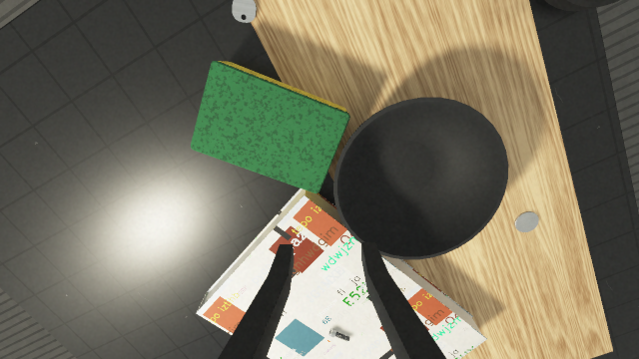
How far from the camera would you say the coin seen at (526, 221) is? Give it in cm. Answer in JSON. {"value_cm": 30.8}
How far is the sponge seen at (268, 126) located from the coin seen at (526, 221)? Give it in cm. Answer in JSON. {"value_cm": 26.8}
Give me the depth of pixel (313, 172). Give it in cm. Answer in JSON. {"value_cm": 24.9}
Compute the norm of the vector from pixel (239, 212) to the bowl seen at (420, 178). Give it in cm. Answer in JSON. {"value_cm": 17.9}
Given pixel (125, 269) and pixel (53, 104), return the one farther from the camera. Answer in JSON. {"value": "pixel (125, 269)"}
